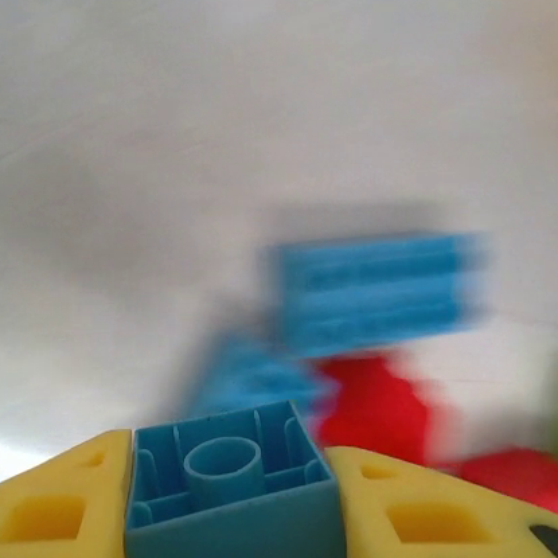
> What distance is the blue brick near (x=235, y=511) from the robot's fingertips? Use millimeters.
20 mm
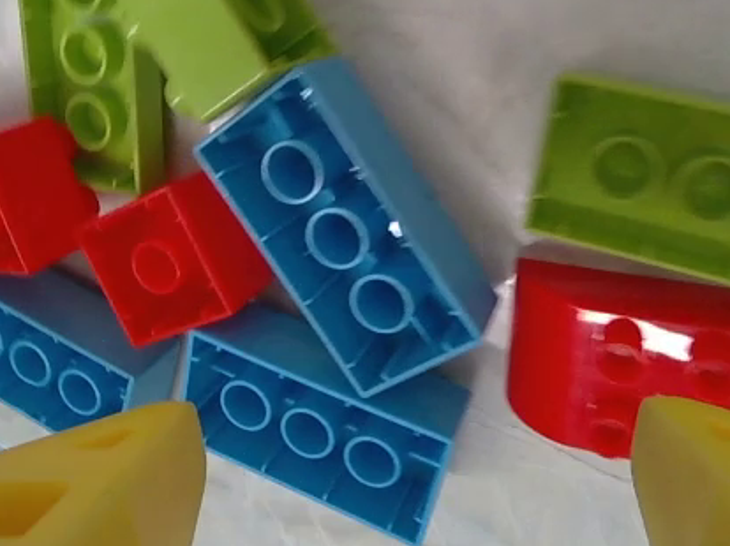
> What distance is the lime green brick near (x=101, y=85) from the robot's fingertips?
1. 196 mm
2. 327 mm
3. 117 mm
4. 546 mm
3
